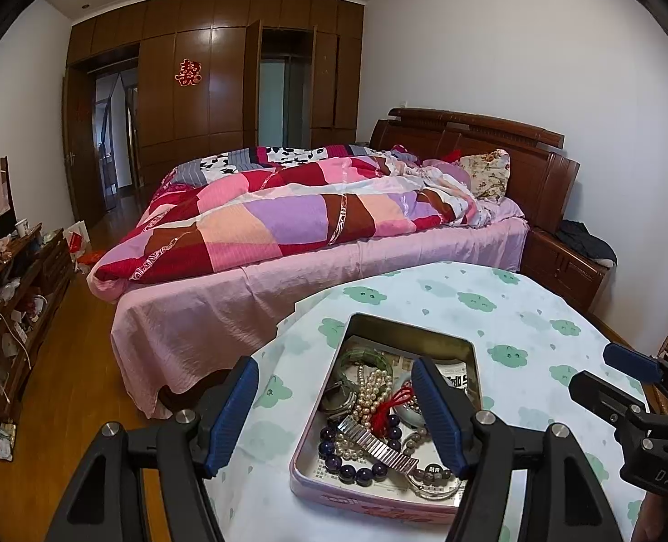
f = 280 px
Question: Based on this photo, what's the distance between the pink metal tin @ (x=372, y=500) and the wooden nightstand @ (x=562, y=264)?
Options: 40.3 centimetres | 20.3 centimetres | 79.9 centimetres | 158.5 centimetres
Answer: 158.5 centimetres

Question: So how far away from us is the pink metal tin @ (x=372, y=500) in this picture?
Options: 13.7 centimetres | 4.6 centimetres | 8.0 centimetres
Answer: 13.7 centimetres

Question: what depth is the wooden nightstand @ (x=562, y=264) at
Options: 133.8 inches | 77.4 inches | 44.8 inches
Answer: 44.8 inches

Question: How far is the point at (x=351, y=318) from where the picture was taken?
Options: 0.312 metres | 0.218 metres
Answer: 0.312 metres

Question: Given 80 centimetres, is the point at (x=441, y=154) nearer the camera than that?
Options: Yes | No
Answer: No

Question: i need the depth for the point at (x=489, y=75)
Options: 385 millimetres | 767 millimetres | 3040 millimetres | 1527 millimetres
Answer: 1527 millimetres

